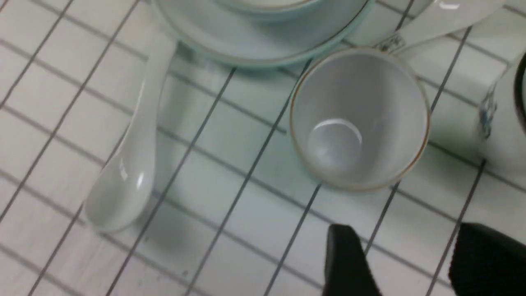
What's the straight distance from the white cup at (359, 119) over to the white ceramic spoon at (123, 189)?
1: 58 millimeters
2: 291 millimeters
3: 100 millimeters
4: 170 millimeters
4
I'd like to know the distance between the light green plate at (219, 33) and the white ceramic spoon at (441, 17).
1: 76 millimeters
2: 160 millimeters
2
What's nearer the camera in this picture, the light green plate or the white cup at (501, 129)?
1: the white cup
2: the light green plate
1
